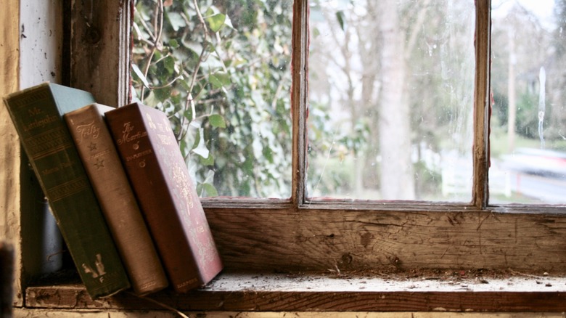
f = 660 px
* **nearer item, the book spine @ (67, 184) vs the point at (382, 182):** the book spine @ (67, 184)
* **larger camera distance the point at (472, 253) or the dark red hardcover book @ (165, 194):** the point at (472, 253)
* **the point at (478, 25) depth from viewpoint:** 73.5 cm
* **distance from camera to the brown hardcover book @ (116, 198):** 61.7 cm
